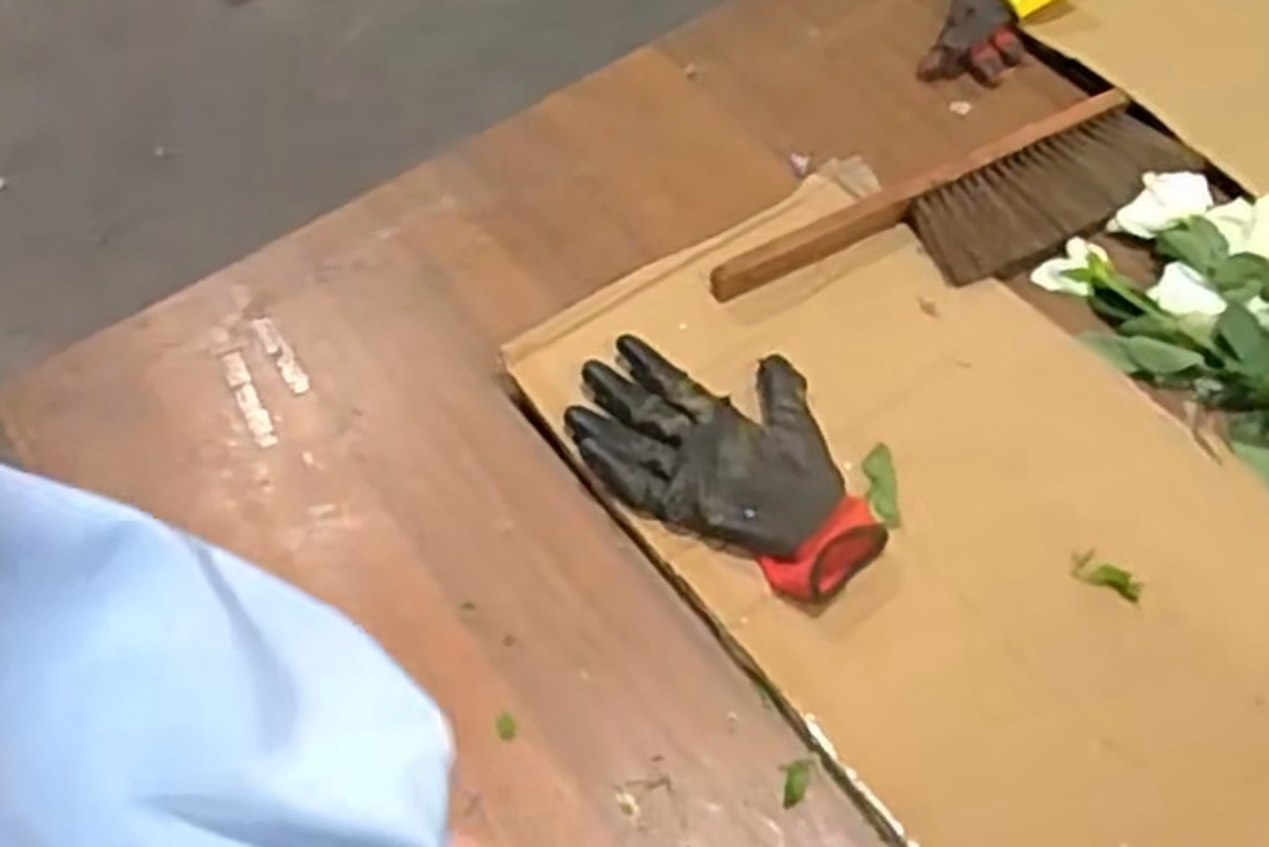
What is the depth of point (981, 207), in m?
0.83
